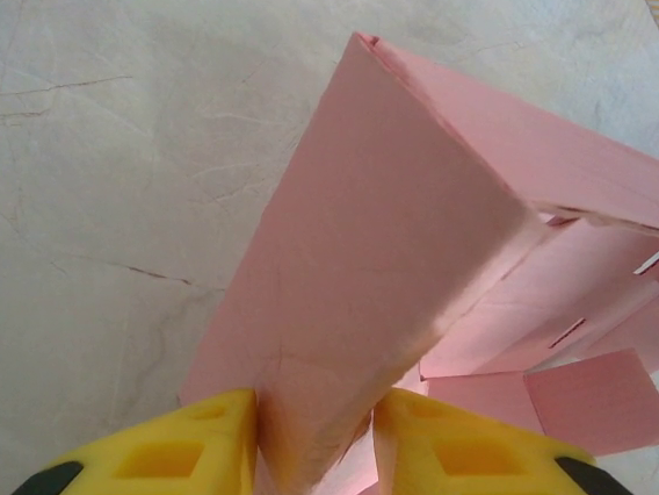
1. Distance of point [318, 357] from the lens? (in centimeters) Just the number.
8
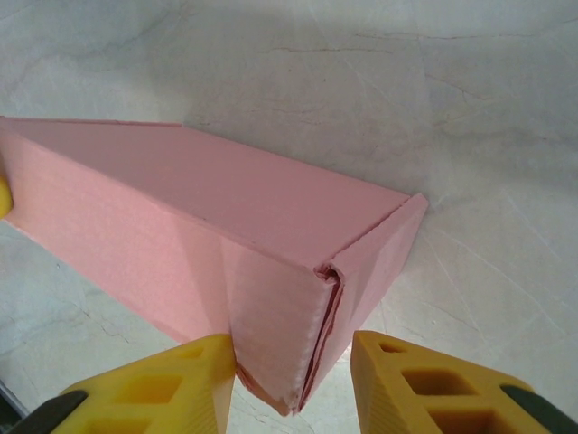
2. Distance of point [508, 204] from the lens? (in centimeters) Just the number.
15
